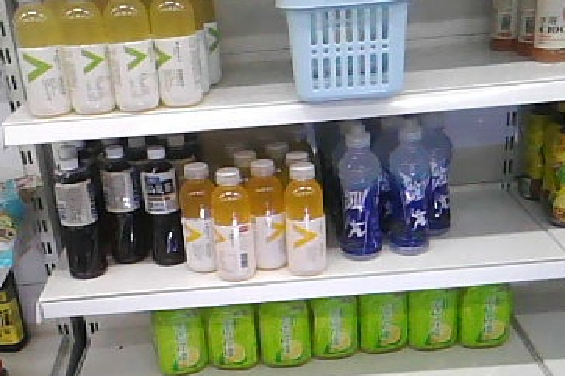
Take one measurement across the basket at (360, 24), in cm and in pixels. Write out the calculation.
Physical size: about 16.7 cm
Opposite edges: (288, 29), (407, 22)
Size in pixels = sqrt((407 - 288)^2 + (29 - 22)^2) = 119 px
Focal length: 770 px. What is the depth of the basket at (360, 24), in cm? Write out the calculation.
Distance = focal length * physical size / size in pixels = 770 * 16.7 / 119 = 108.1 cm
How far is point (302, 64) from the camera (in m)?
1.10
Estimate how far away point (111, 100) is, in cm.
115.6
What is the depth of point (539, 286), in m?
1.70
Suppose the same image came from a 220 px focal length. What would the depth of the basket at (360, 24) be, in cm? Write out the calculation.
Distance = focal length * physical size / size in pixels = 220 * 16.7 / 119 = 30.9 cm
